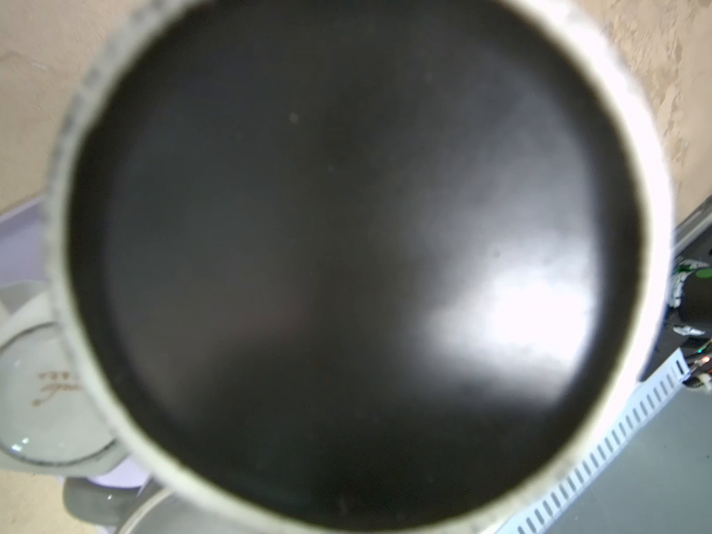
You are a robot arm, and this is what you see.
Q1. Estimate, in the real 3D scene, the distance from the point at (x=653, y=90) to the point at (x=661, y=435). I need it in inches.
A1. about 13.1 in

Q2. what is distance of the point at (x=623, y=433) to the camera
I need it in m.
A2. about 0.292 m

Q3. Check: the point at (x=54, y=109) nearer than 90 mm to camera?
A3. no

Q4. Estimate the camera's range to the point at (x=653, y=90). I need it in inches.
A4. about 11.3 in

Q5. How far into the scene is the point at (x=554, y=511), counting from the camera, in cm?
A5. about 27.9 cm

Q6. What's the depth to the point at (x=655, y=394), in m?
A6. about 0.298 m

